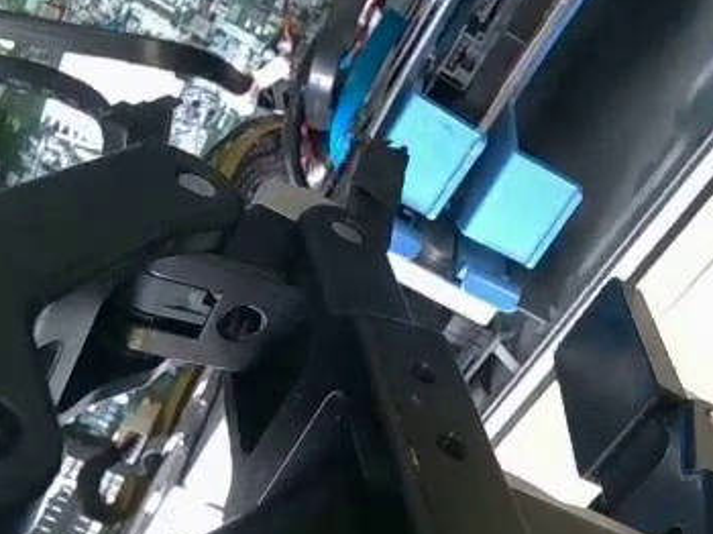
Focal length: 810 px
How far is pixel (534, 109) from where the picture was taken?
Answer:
32.9 cm
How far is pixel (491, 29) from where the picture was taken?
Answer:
18.7 cm
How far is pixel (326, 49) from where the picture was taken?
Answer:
22.2 cm
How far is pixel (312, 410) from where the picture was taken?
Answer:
9.4 cm
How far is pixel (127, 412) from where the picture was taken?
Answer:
42.4 cm
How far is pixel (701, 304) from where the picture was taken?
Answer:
38.6 cm
